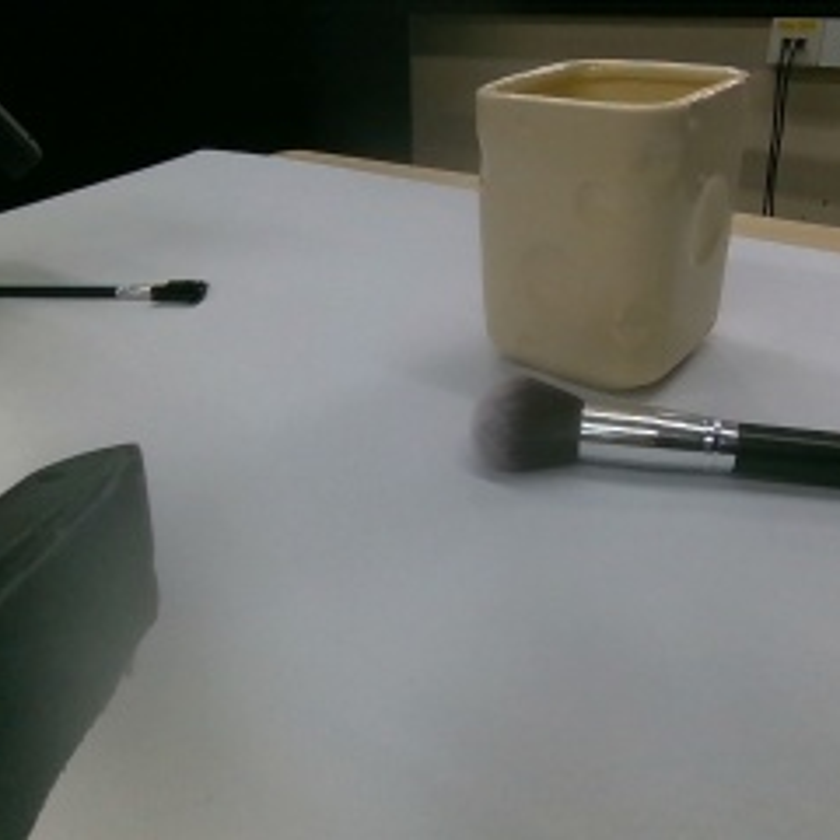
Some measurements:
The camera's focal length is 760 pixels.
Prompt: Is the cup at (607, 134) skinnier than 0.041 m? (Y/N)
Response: N

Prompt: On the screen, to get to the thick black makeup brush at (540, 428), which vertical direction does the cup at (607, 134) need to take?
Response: down

